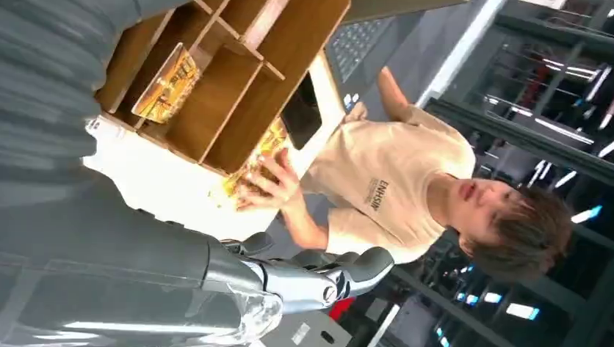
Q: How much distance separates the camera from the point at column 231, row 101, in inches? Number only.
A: 10.6
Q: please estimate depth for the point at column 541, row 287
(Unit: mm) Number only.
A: 2449
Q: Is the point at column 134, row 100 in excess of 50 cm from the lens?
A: no
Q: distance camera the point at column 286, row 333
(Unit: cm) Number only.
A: 99.4
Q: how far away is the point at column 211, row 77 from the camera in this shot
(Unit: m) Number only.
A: 0.282
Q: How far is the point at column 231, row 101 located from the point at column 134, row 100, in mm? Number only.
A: 73
